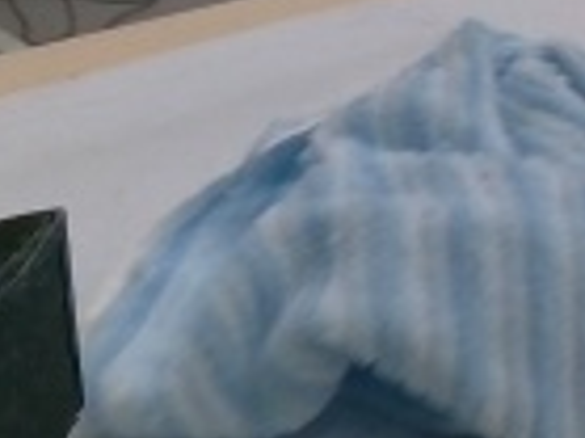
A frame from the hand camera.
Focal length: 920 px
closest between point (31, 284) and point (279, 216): point (31, 284)
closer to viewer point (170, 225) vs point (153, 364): point (153, 364)
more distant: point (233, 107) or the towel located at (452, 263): point (233, 107)
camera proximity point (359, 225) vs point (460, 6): point (359, 225)
